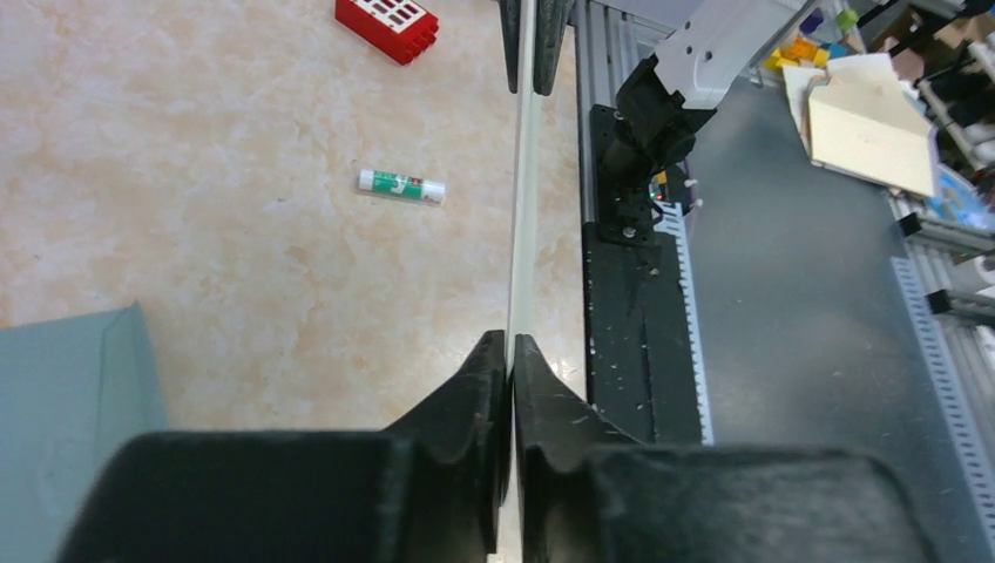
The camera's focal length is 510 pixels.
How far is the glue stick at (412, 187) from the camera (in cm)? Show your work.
Actual span ~ 8.1 cm
Endpoints: (359, 178), (443, 193)
Apparent span = sqrt((443 - 359)**2 + (193 - 178)**2) = 85 px
Distance from the camera = focal length * actual span / apparent span = 510 * 8.1 / 85 = 48.6 cm
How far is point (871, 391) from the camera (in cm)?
58.6
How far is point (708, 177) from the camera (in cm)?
65.8
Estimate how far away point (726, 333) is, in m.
0.557
